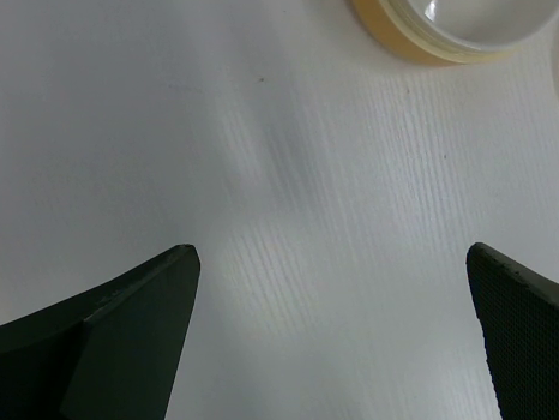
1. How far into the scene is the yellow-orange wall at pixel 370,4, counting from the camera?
Roughly 22.7 centimeters.
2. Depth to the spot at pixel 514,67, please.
It's 27.6 centimeters away.
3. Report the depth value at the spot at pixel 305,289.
Roughly 27.6 centimeters.
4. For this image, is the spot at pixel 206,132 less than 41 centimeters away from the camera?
yep
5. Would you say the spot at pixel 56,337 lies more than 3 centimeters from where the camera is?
yep
